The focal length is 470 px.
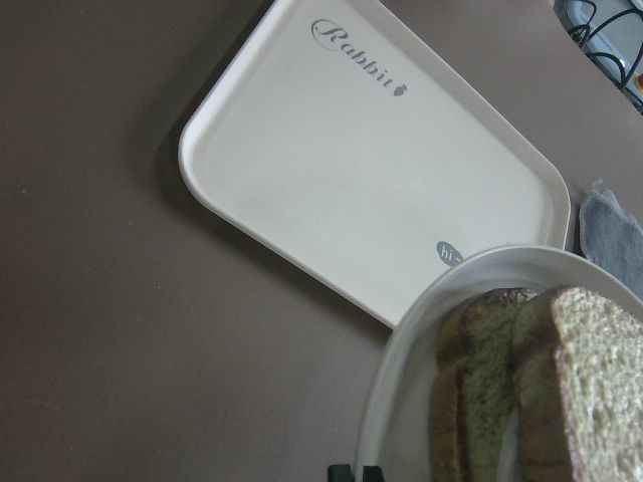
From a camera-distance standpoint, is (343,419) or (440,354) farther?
(343,419)

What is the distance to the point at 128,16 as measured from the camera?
0.260 metres

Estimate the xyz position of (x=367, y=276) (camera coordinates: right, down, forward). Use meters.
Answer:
(0.029, 0.021, 0.298)

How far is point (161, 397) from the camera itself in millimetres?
225

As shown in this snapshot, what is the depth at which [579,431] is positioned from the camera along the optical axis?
121mm

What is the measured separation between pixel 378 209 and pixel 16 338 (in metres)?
0.214

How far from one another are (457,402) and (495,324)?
3.1 centimetres

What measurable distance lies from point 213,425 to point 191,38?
0.713 feet

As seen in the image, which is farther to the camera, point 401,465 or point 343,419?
point 343,419

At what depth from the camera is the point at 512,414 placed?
0.145 m

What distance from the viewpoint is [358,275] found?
0.294 metres

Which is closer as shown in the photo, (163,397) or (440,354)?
(440,354)

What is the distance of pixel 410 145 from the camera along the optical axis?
0.343 meters

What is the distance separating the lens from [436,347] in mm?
185

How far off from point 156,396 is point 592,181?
431mm

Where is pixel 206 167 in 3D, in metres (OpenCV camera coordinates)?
(-0.064, -0.043, 0.260)

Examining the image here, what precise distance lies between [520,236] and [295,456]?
249mm

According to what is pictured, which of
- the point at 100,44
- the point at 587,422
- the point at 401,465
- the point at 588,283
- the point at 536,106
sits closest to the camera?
the point at 587,422

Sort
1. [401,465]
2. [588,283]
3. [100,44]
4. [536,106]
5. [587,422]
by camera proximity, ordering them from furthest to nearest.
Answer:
[536,106], [100,44], [588,283], [401,465], [587,422]

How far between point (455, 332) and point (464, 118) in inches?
9.95

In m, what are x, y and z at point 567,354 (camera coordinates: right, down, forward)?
(0.070, 0.032, 0.134)

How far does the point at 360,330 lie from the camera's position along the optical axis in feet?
0.944

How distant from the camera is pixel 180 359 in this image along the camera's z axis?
0.765 feet
